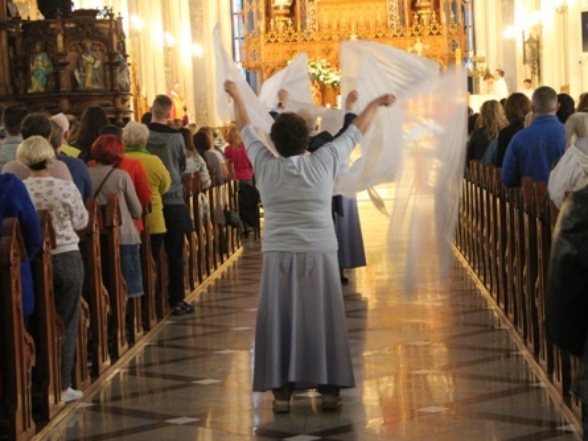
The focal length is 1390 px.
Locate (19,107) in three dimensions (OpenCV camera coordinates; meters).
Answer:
(-1.93, -0.79, 9.86)

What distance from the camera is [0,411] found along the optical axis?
7.39m

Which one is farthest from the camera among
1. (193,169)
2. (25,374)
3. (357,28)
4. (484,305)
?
(357,28)

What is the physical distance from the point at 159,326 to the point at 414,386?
3558mm

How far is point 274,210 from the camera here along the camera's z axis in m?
7.75

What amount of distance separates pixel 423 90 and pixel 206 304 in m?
4.92

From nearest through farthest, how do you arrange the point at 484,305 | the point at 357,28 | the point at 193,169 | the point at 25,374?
the point at 25,374 → the point at 484,305 → the point at 193,169 → the point at 357,28

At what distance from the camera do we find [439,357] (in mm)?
9638

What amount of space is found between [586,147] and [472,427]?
1634mm

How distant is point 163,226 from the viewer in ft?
38.3

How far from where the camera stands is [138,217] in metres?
10.5

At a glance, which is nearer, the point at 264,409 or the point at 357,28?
the point at 264,409

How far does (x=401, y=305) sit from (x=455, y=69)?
3.98m

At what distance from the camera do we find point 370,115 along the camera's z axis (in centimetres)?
775

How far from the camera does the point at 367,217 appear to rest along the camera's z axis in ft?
73.7

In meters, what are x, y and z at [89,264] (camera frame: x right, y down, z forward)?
(-1.36, 0.29, 9.27)

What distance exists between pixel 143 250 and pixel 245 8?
2918 cm

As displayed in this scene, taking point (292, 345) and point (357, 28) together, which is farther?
point (357, 28)

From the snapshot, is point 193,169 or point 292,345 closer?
point 292,345

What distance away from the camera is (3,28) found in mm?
16917

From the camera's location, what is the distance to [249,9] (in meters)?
39.9

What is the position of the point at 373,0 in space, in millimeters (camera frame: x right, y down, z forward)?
(2223, -6167, 38965)

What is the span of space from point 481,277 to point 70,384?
609cm
